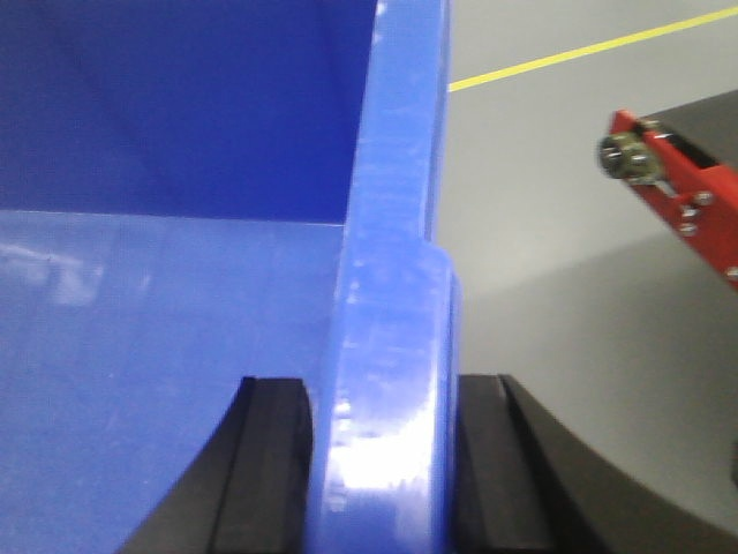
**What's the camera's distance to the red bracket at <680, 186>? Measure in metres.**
0.704 m

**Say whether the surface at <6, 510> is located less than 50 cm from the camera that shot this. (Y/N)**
Y

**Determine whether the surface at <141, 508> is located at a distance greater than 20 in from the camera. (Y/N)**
N

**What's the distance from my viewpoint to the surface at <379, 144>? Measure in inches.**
5.5 in

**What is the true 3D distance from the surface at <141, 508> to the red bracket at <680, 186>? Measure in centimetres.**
68.7 cm

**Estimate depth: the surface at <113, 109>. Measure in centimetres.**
25.6 cm

